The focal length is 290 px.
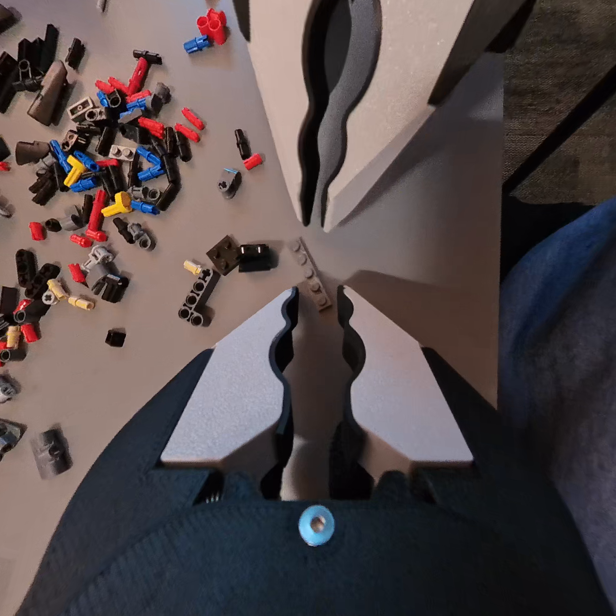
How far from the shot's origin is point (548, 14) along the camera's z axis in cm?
93.2

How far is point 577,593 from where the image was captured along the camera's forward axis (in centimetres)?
4.1

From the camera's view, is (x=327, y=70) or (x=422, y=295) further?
(x=422, y=295)

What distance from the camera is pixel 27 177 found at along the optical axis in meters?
0.192

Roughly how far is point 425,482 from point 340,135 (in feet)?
0.557

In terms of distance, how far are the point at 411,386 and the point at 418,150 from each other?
0.136 m

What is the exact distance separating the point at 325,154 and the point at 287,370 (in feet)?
0.392

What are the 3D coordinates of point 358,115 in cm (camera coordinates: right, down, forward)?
(1.7, -6.2, 9.7)

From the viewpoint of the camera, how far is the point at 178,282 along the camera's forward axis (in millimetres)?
169

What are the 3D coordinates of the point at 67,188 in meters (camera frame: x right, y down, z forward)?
(-0.143, -0.071, 0.186)

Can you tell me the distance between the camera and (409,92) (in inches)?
3.48

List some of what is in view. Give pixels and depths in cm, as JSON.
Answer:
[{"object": "black brick", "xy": [256, 258], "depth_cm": 15.1}, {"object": "black square plate", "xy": [223, 254], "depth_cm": 16.4}, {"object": "thin grey studded plate", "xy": [312, 275], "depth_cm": 15.5}, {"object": "grey table", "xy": [120, 406], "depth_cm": 16.3}, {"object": "black L-shaped beam", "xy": [198, 298], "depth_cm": 15.7}]

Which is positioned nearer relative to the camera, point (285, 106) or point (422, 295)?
point (285, 106)

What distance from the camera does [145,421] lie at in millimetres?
72

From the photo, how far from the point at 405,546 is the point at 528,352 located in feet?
0.503

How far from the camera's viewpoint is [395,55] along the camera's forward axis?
0.277 feet

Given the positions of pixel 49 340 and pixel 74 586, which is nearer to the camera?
pixel 74 586

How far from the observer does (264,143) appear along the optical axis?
173 millimetres
